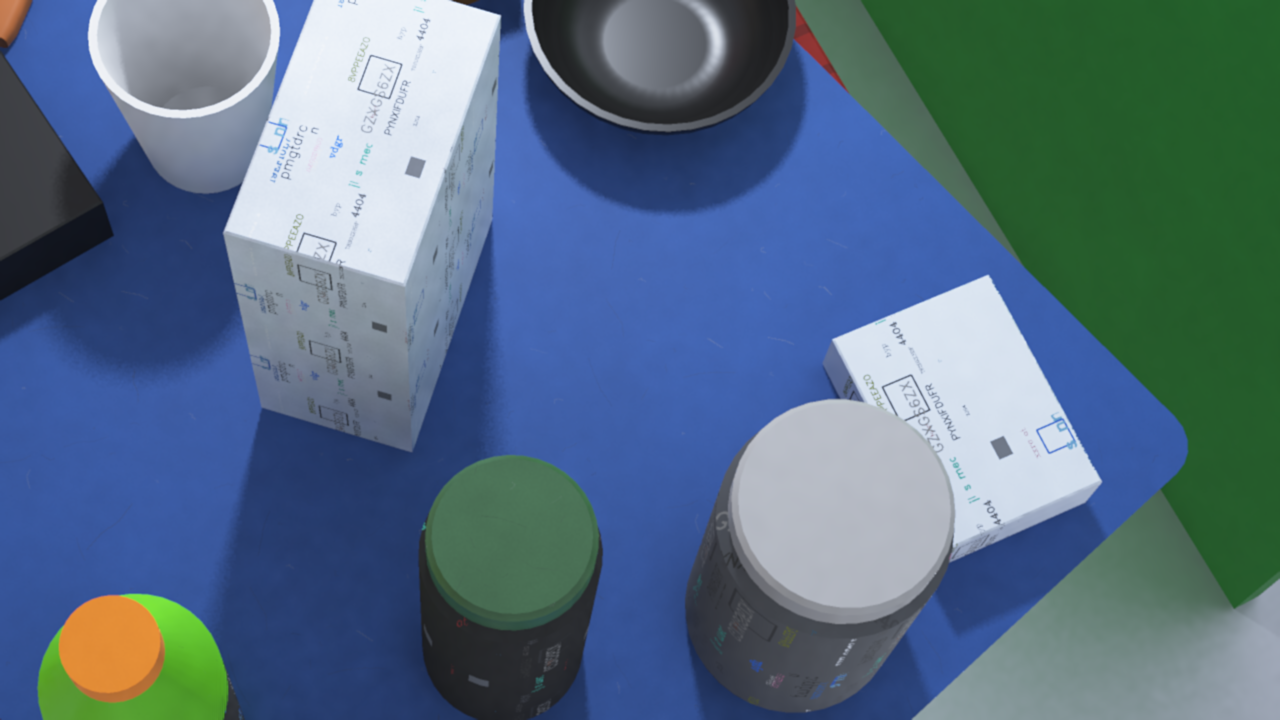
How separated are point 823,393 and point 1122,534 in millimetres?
737

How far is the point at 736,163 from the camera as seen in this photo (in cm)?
97.4

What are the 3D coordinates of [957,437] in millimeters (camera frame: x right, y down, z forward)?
(121, 30, 909)

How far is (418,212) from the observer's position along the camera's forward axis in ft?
2.53

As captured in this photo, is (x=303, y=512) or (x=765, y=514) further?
(x=303, y=512)

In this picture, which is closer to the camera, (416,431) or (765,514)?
(765,514)

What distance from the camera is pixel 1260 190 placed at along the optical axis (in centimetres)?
133.9

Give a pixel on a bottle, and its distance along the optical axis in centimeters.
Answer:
[135,665], 71.3 centimeters

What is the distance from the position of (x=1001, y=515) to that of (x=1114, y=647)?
28.78 inches

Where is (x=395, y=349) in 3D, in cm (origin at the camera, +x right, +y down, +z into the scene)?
(-8.4, -0.4, 81.9)

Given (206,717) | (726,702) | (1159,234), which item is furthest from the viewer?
(1159,234)

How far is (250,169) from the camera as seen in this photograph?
2.537 feet

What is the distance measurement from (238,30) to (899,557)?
1.121 ft

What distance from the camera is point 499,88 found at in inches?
38.52

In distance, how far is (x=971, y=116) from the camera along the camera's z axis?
5.453 feet

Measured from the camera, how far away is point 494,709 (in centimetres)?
85.8

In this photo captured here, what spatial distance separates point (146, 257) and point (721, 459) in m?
0.24

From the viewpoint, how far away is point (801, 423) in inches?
31.04
